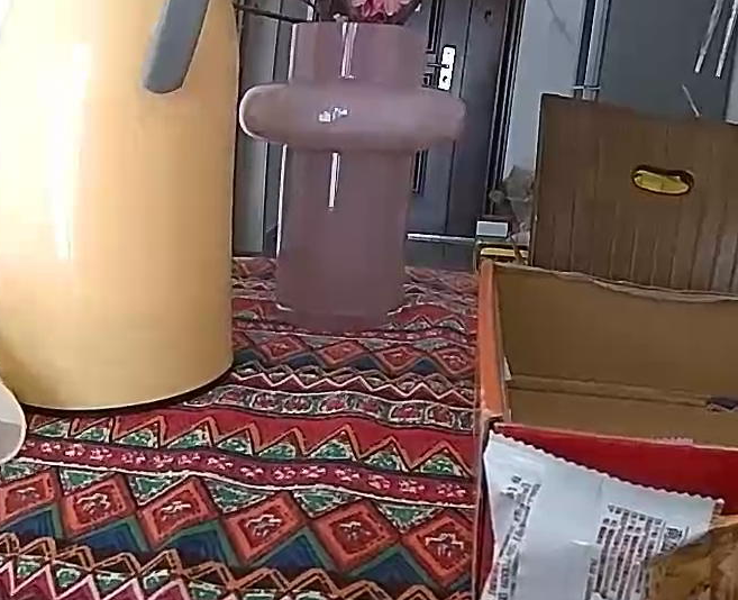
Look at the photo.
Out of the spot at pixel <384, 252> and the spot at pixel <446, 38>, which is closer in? spot at pixel <384, 252>
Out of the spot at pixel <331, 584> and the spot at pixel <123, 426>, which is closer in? spot at pixel <331, 584>
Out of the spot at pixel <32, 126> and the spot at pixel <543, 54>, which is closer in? spot at pixel <32, 126>
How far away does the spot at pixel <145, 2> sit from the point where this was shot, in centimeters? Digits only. 37.1
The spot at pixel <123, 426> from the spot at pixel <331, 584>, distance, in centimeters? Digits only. 17.3
